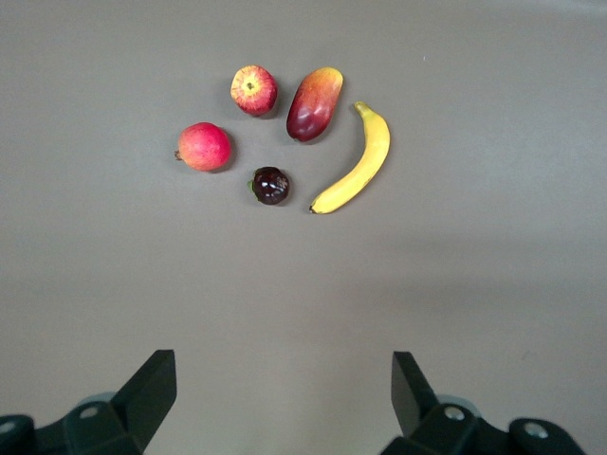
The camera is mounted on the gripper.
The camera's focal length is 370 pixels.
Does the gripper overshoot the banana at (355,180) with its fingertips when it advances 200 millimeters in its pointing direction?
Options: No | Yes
No
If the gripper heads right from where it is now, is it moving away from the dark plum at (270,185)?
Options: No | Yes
Yes
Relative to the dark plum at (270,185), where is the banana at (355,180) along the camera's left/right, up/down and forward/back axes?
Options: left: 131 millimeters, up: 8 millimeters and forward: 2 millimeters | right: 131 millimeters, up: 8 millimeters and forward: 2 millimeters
right: 131 millimeters, up: 8 millimeters and forward: 2 millimeters
